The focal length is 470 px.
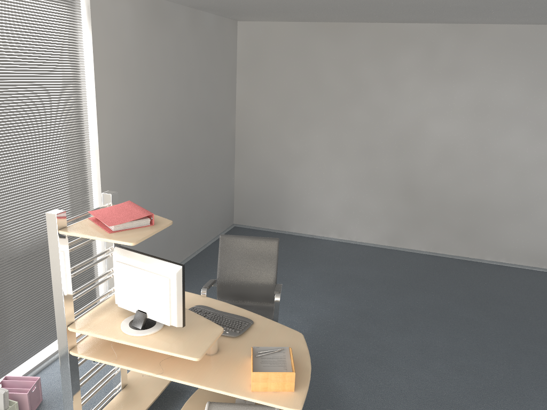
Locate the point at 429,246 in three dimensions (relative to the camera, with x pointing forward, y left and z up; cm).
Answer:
(653, -215, -58)

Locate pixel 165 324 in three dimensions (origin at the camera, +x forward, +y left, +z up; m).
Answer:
(2.67, 0.61, -0.67)

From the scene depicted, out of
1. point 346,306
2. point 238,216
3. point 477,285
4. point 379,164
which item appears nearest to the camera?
point 346,306

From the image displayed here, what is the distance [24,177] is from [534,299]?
17.2ft

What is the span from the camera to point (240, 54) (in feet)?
21.9

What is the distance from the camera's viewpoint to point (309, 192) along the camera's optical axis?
6876mm

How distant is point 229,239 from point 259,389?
5.07 feet

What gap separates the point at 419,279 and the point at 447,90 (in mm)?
2396

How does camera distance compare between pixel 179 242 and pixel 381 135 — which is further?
pixel 381 135

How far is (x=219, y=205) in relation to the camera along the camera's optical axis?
678 centimetres

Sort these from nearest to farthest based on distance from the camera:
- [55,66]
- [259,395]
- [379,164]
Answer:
[259,395], [55,66], [379,164]

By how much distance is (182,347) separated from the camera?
2559 millimetres

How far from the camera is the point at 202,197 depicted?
6207 millimetres

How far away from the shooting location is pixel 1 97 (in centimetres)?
319

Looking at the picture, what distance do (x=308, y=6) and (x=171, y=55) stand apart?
1519 mm

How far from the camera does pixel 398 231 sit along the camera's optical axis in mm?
6612

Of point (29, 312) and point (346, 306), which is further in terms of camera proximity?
point (346, 306)

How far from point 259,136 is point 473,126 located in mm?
2874

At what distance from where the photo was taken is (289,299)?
5065 millimetres

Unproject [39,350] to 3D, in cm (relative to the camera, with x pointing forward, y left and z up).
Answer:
(382, 188, -117)

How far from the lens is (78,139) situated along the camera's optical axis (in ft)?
13.0

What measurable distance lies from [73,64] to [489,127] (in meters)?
4.80

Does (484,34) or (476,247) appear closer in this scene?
(484,34)
